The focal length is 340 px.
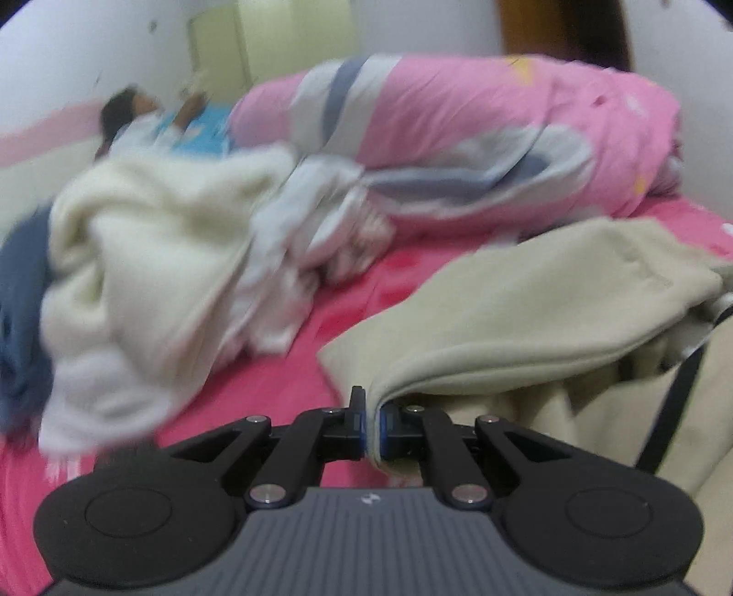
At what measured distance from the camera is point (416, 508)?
57 millimetres

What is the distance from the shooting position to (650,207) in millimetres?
543

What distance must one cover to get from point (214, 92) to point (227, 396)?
220.0cm

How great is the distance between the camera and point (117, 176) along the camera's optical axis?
9.70 inches

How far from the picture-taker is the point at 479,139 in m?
0.391

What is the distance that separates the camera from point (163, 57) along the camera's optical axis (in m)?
1.272

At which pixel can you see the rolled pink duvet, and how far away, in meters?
(480, 138), 0.391 meters

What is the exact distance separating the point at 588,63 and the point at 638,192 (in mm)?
2247

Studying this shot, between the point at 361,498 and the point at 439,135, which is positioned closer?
the point at 361,498

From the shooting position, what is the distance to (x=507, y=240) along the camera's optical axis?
0.463 m

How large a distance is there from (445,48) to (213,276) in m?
2.524

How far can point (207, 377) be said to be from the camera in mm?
268

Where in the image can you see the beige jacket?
(526, 311)

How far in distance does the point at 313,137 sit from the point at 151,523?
1.664ft

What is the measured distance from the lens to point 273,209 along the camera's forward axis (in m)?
0.309

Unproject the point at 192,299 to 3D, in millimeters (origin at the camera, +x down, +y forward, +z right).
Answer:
(-13, 241, -135)

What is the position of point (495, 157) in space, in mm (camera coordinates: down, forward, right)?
(-210, 398, 169)

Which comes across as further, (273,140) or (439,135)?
(273,140)
